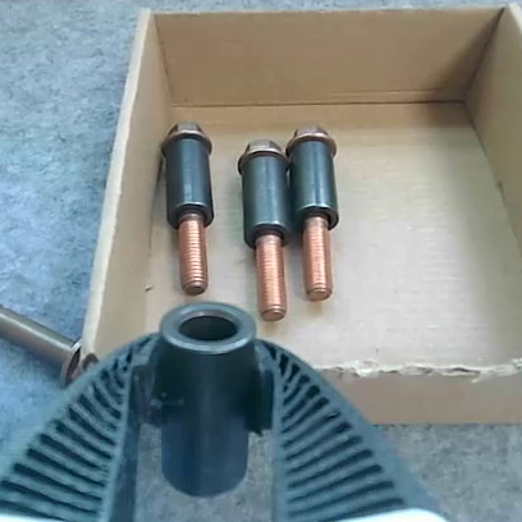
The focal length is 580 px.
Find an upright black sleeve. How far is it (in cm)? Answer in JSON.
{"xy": [204, 439], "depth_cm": 11.8}
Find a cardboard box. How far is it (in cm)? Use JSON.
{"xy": [325, 55], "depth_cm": 24.7}
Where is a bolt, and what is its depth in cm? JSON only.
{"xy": [7, 321], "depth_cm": 20.0}
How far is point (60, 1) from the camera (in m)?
0.325
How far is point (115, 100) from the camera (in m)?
0.277
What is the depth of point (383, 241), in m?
0.223
